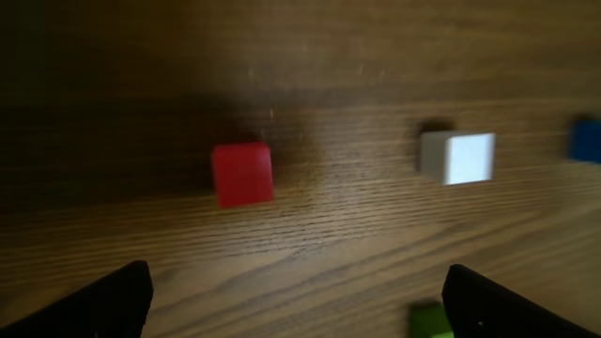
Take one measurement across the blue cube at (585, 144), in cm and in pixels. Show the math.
True span ≈ 2.7 cm
Endpoints: (585, 120), (585, 161)
Span in the image = 161 − 120 = 41 px
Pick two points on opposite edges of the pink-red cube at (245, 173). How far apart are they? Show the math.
True span ≈ 2.6 cm
Endpoints: (213, 177), (271, 170)
Span in the image = √((271 − 213)² + (177 − 170)²) = 58 px
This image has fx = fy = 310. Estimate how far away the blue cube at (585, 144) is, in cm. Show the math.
Depth = focal length × true span / span in the image = 310 × 2.7 / 41 = 20.4 cm
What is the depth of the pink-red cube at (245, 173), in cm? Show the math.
Depth = focal length × true span / span in the image = 310 × 2.6 / 58 = 13.9 cm
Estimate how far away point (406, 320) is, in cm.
20.7
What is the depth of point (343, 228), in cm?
18.5
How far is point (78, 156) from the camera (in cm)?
15.0
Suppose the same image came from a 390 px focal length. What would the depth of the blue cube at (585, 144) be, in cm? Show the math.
Depth = focal length × true span / span in the image = 390 × 2.7 / 41 = 25.7 cm
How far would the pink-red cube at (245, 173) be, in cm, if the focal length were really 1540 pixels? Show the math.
Depth = focal length × true span / span in the image = 1540 × 2.6 / 58 = 69.0 cm
